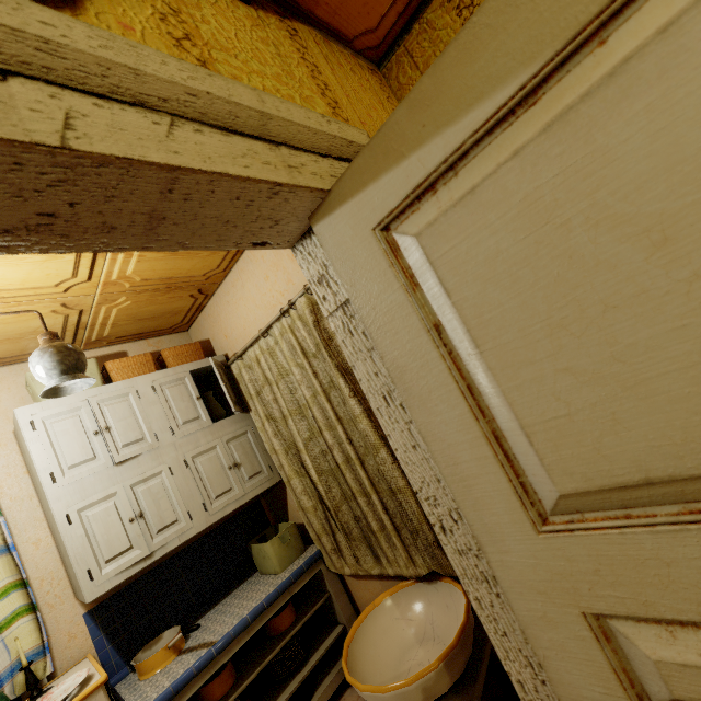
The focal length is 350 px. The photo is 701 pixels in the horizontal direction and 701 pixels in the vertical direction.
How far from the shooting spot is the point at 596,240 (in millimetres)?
513

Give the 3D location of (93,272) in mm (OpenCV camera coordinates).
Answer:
(-1407, -429, 1920)

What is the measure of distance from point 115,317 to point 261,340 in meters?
1.05

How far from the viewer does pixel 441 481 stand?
82cm

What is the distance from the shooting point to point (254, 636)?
2.43 m

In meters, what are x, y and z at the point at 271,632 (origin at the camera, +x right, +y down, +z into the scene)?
(-0.52, 1.86, 2.31)

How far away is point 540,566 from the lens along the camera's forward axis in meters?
0.68

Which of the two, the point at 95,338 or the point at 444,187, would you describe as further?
the point at 95,338

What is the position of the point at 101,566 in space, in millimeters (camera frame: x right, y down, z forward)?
(-1354, 1175, 1904)

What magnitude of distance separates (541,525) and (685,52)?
29.1 inches

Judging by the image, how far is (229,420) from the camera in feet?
8.84

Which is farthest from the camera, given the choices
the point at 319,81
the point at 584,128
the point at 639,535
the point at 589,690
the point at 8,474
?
the point at 8,474

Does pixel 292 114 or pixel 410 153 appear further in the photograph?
pixel 292 114

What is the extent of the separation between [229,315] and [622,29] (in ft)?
8.75

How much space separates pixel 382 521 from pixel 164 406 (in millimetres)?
1646

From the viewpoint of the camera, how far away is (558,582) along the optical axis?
67 centimetres

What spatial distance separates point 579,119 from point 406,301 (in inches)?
15.3

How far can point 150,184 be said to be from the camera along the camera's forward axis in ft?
1.80

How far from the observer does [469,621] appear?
1605 millimetres

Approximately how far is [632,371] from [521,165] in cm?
36

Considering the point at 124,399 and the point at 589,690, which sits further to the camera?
the point at 124,399

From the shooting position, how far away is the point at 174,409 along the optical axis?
2475mm

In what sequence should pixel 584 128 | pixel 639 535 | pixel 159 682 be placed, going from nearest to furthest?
pixel 584 128, pixel 639 535, pixel 159 682
